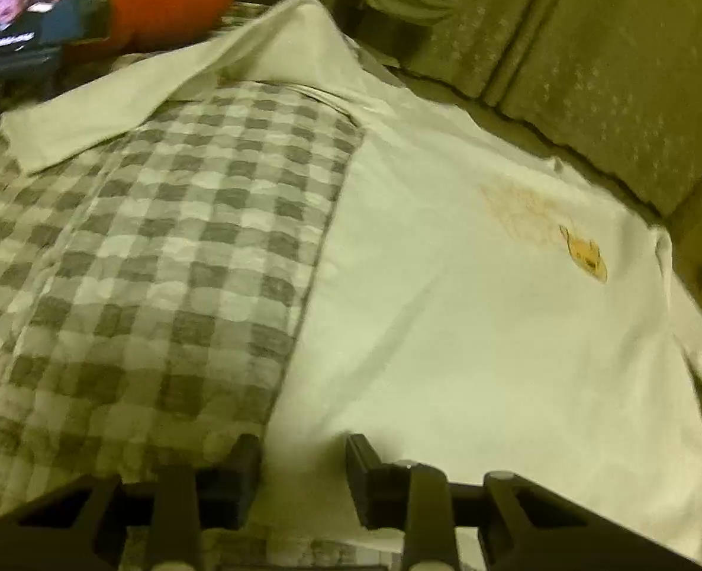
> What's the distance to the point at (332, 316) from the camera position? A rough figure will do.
Around 22 cm.
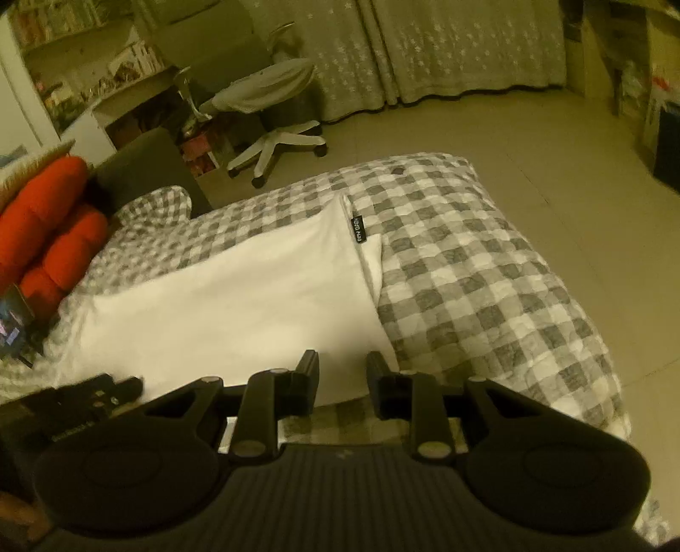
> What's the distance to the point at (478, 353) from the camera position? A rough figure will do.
Around 17 cm.
